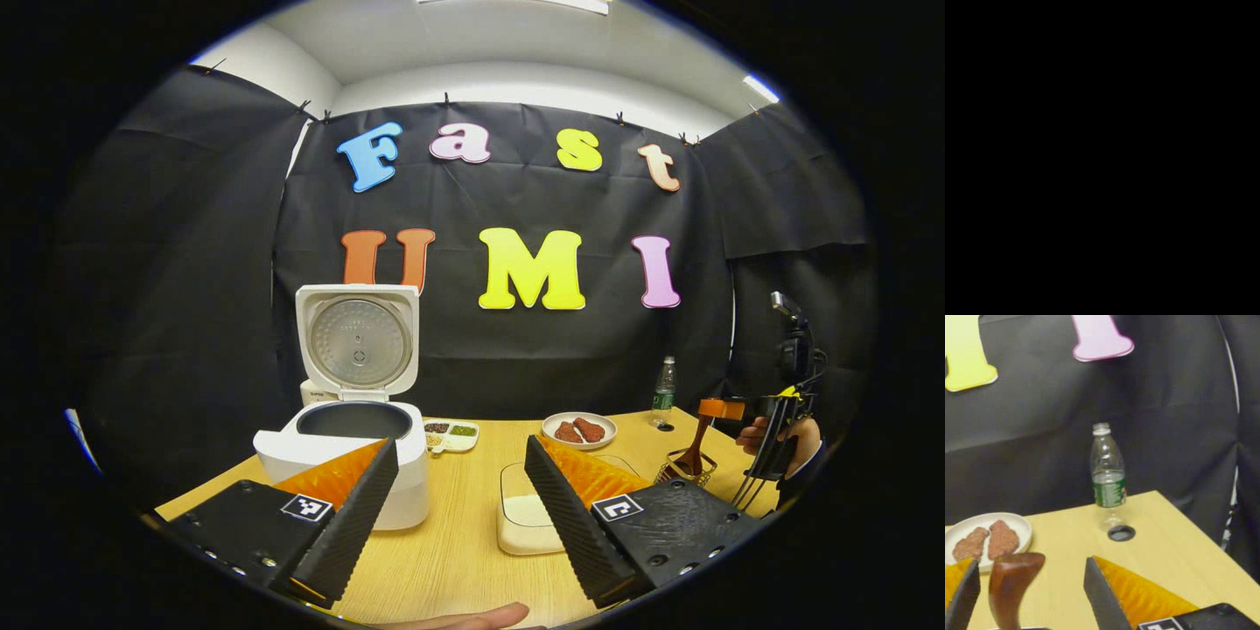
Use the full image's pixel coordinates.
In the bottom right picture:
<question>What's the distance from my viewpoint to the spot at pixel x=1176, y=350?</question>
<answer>roughly 73.9 cm</answer>
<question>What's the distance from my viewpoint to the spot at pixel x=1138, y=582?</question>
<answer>roughly 12.1 cm</answer>
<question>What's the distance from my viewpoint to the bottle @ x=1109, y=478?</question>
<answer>roughly 48.3 cm</answer>
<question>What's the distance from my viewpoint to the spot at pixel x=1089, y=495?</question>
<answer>roughly 80.3 cm</answer>
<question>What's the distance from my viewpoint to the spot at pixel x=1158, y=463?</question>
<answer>roughly 82.8 cm</answer>
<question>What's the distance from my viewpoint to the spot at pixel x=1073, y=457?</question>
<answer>roughly 74.7 cm</answer>
